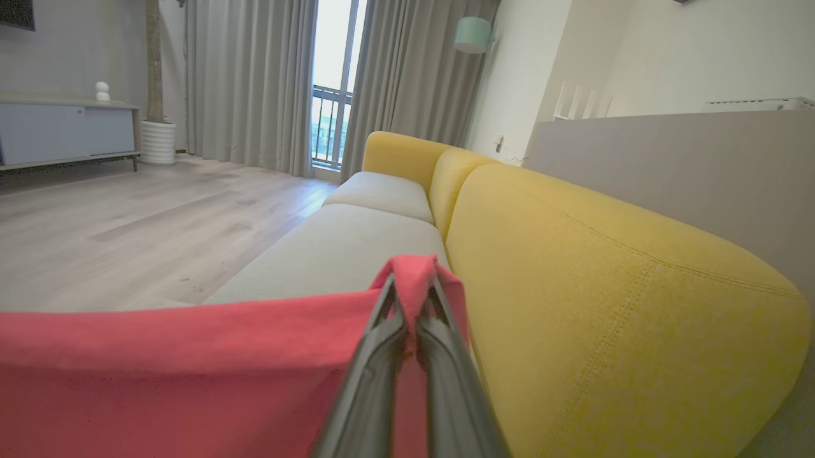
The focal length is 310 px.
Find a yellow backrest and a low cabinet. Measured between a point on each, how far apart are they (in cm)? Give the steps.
Yellow backrest: pixel (605, 286), depth ≈ 37.8 cm
Low cabinet: pixel (64, 134), depth ≈ 177.0 cm
Offset in the image plane ≈ 242.2 cm
Depth offset = 177.0 - 37.8 = 139.2 cm
Total distance = √(offset in the image plane² + depth offset²) = √(242.2² + 139.2²) = 279.4 cm
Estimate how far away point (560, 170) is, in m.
1.168
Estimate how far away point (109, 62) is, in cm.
228.3
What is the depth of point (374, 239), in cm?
103.4
